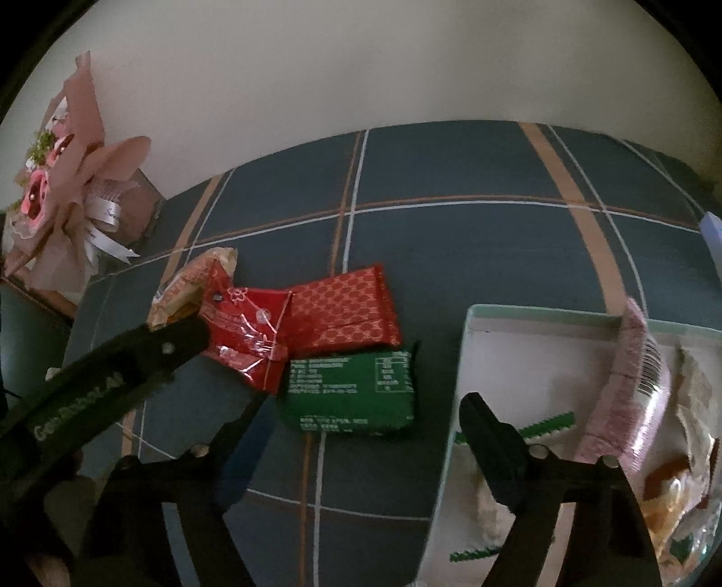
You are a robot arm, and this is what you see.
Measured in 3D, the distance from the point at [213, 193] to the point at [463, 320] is 14.1 inches.
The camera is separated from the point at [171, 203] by 14.1 inches.
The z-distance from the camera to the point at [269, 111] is 10.3 inches.
